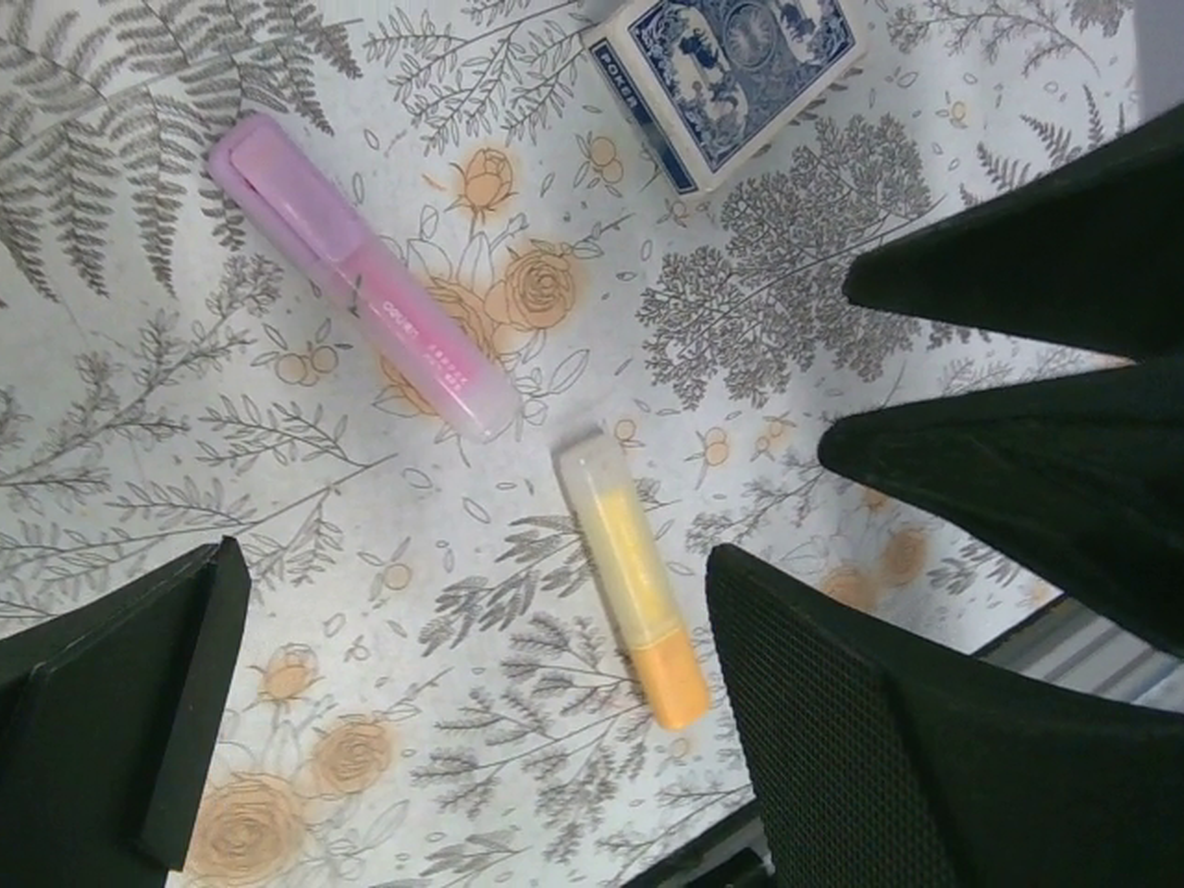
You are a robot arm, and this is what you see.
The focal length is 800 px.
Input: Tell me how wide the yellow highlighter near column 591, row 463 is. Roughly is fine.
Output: approx. 1 inch
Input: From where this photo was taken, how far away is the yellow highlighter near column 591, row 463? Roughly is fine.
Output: approx. 11 inches
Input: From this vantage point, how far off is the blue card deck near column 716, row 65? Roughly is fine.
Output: approx. 10 inches
